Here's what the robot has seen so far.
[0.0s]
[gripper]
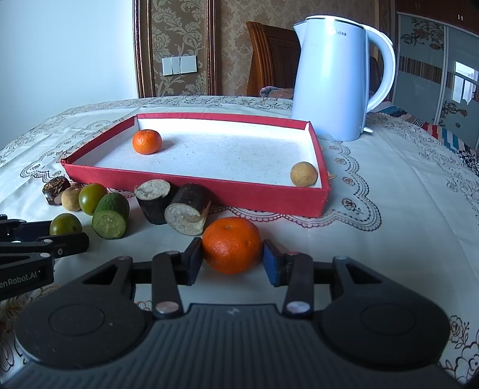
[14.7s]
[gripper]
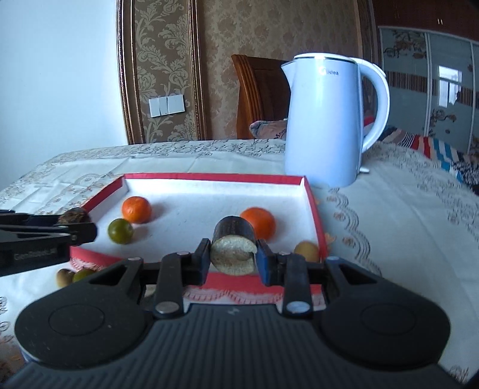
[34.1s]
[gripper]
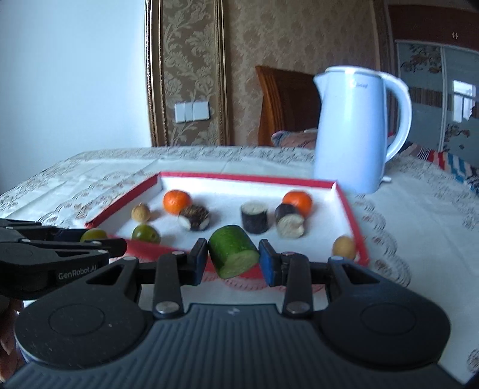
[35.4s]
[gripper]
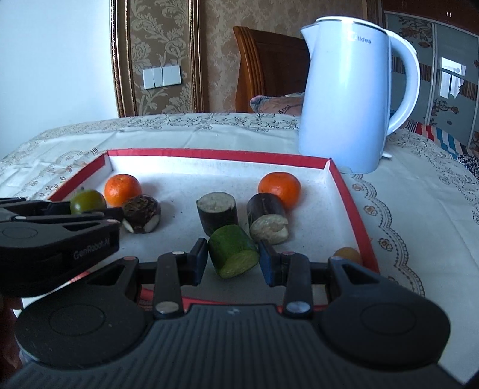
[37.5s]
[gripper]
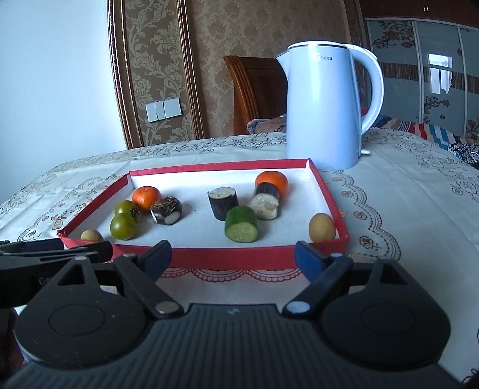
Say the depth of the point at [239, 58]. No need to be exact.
It's 1.16 m away.

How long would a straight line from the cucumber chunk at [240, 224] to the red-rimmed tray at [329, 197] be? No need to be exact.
0.10 m or so.

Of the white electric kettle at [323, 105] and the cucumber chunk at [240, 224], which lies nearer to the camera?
Going with the cucumber chunk.

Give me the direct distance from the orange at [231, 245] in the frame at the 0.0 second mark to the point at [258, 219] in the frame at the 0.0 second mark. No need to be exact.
0.08 m or so.

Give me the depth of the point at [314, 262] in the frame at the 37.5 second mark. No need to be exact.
Around 0.10 m.

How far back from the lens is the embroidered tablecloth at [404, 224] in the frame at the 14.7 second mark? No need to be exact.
0.25 m or so.

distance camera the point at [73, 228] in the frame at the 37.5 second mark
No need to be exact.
0.24 m.

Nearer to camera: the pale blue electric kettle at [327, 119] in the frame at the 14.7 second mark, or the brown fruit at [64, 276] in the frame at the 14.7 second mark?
The brown fruit.

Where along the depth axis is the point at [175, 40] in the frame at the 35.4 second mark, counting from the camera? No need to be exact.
I'd say 0.82 m.

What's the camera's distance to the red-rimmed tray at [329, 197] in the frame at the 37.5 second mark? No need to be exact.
Roughly 0.23 m.

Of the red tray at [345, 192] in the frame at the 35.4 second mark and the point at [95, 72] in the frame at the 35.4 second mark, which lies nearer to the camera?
The red tray at [345, 192] in the frame at the 35.4 second mark is nearer the lens.

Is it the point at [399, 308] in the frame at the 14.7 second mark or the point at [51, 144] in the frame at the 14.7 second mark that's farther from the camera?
The point at [51, 144] in the frame at the 14.7 second mark is further.

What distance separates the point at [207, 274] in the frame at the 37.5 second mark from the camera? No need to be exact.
0.19 m.

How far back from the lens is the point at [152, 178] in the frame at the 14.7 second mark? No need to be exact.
Approximately 0.37 m.

